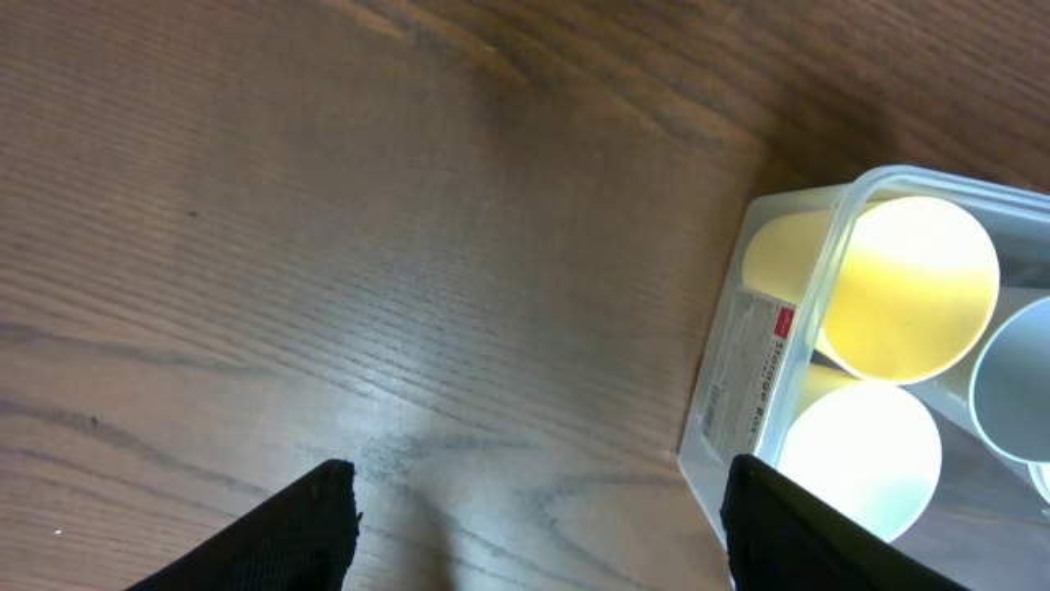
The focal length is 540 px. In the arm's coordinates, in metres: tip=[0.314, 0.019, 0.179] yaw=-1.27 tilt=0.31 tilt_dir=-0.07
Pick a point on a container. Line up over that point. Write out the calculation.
Container: at (978, 536)
Spot straight below the gripper: (486, 301)
Gap right in the image ≈ 0.317 m
Gap up in the image ≈ -0.158 m
Image right, in the arm's axes = (cos(yaw), sin(yaw)) = (cos(-1.27), sin(-1.27)) = (0.296, -0.955)
Image up, in the arm's axes = (-sin(yaw), cos(yaw)) = (0.955, 0.296)
Move = gap right × image right + gap up × image up = 0.317 × (0.296, -0.955) + (-0.158) × (0.955, 0.296) = (-0.057, -0.350) m
Goal = tip + move = (0.314, 0.019) + (-0.057, -0.350) = (0.257, -0.331) m
Distance to move = √((-0.057)² + (-0.350)²) = 0.355 m
Lined up to begin with (within 0.02 m)? 0.355 ≥ 0.02, so no
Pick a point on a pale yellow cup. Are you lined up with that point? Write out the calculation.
Pale yellow cup: at (916, 289)
Spot straight below the gripper: (486, 301)
Gap right in the image ≈ 0.186 m
Gap up in the image ≈ 0.015 m
Image right, in the arm's axes = (cos(yaw), sin(yaw)) = (cos(-1.27), sin(-1.27)) = (0.296, -0.955)
Image up, in the arm's axes = (-sin(yaw), cos(yaw)) = (0.955, 0.296)
Move = gap right × image right + gap up × image up = 0.186 × (0.296, -0.955) + 0.015 × (0.955, 0.296) = (0.069, -0.173) m
Goal = tip + move = (0.314, 0.019) + (0.069, -0.173) = (0.383, -0.154) m
Distance to move = √(0.069² + (-0.173)²) = 0.186 m
Lined up (within 0.02 m)? 0.186 ≥ 0.02, so no
